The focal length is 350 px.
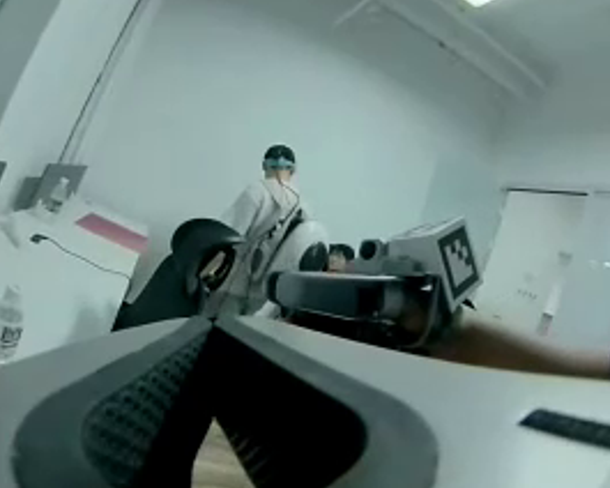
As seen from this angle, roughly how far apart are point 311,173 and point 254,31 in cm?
121.1

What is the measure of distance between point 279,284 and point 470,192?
143.00 inches

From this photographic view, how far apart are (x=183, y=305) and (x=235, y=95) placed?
2.049 meters

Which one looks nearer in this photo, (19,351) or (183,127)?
(19,351)

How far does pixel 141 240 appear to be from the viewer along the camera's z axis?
1904 mm

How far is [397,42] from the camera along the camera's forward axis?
2815 millimetres

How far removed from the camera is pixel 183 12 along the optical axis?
204.0cm

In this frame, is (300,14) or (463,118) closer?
(300,14)

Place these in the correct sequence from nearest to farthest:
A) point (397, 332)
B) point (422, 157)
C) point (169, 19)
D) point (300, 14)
point (397, 332), point (169, 19), point (300, 14), point (422, 157)

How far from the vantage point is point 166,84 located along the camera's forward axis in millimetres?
2126

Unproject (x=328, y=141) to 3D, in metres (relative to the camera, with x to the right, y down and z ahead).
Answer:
(0.203, -0.801, 2.731)

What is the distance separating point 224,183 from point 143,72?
101.4 cm

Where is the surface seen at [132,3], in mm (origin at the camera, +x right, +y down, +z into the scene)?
(-1008, -1464, 1597)

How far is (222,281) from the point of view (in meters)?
0.839

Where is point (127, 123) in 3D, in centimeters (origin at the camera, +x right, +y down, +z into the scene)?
(-121.4, -81.4, 208.2)

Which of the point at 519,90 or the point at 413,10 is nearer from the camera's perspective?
the point at 413,10

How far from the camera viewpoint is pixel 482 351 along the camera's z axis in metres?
0.328

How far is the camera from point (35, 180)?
1435 millimetres

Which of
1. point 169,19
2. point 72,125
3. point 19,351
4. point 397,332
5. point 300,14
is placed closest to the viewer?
point 397,332

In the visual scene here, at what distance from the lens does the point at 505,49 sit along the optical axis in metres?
2.691

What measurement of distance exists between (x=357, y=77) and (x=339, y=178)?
864mm

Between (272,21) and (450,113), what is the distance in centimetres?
189.7

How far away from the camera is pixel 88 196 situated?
209.5cm
